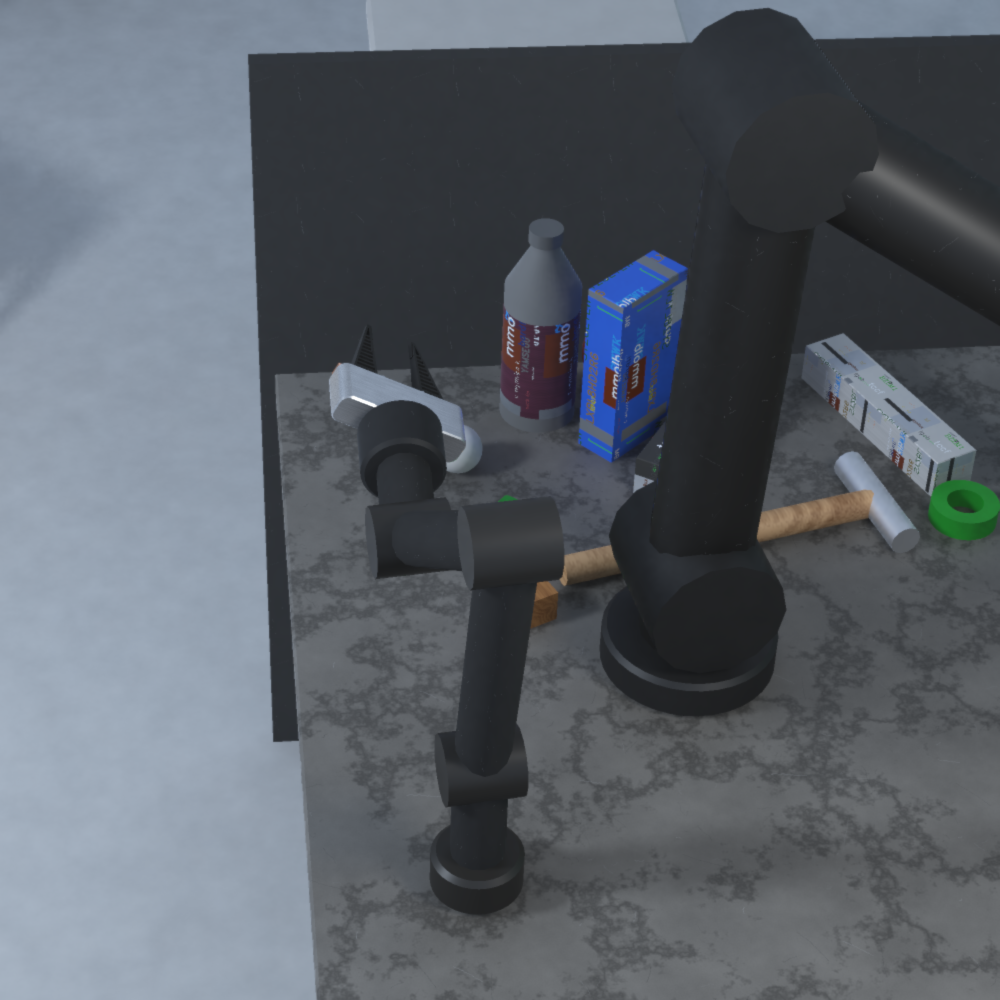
Going straight from the box @ 887,413 to the bottle @ 540,334 covers 1 ft.
The distance between the lens and the bottle @ 540,334 is 7 ft.
From the viewpoint of this photo, the box @ 887,413 is 7 ft away.
Of the spot at pixel 209,114 and the spot at pixel 428,491, the one nearer the lens is the spot at pixel 428,491.
Of the spot at pixel 150,708 and the spot at pixel 393,125, the one in front from the camera's view is the spot at pixel 393,125.
